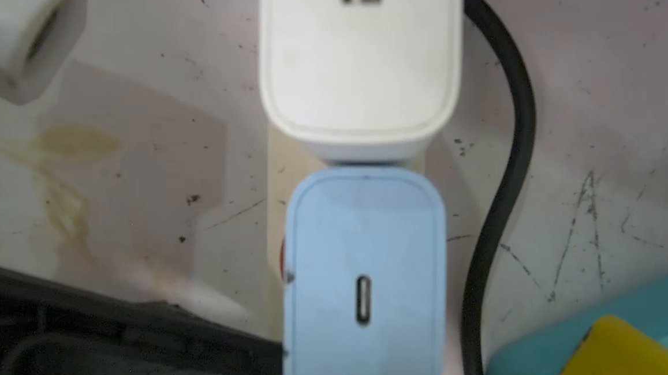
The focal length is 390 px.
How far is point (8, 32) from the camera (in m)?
0.079
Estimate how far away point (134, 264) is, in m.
0.136
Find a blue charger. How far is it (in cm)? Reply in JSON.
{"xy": [367, 216], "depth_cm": 6.8}
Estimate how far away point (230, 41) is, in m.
0.136
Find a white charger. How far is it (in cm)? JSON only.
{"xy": [359, 43], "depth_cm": 6.0}
